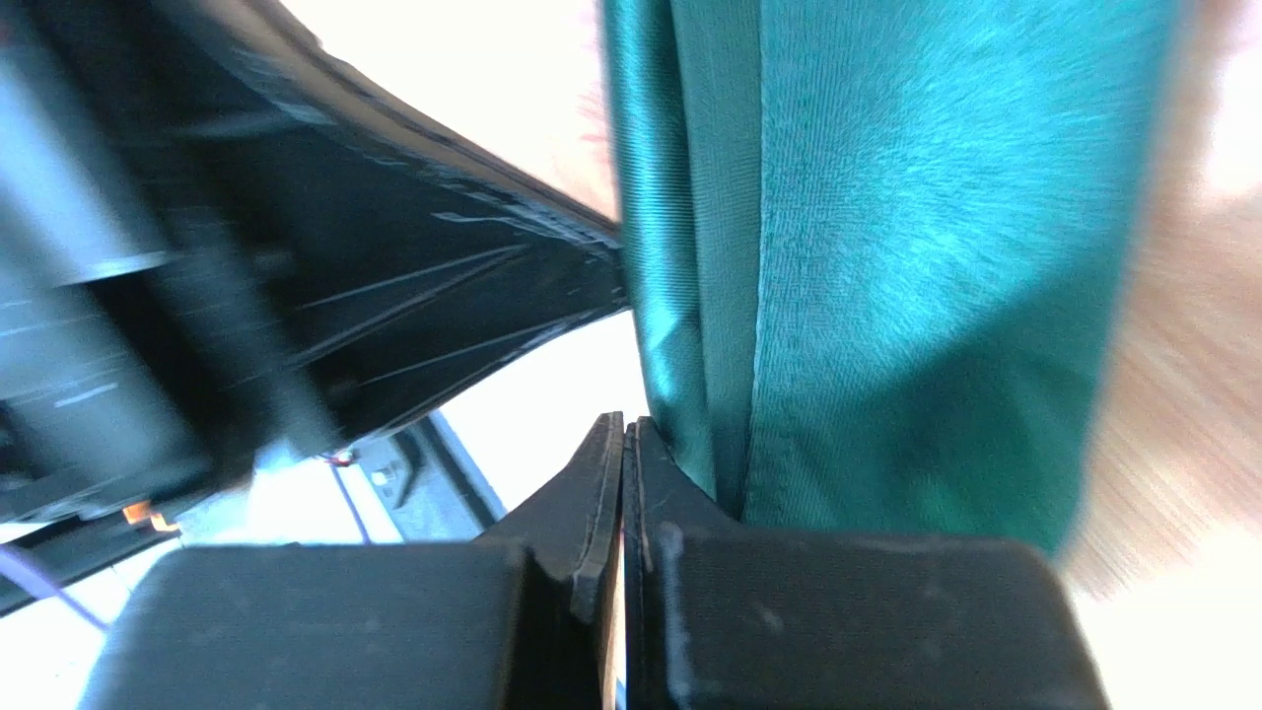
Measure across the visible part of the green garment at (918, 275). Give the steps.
Physical size ~ 8.5 cm
Endpoints: (627, 275), (1119, 275)
Apparent size = 1119 - 627 = 492 px
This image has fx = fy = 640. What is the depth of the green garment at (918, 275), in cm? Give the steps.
Distance = focal length * physical size / apparent size = 640 * 8.5 / 492 = 11.1 cm
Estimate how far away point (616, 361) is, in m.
0.180
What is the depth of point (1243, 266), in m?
0.079
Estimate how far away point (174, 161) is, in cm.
8.9
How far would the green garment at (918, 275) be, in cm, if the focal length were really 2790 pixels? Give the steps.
Distance = focal length * physical size / apparent size = 2790 * 8.5 / 492 = 48.2 cm
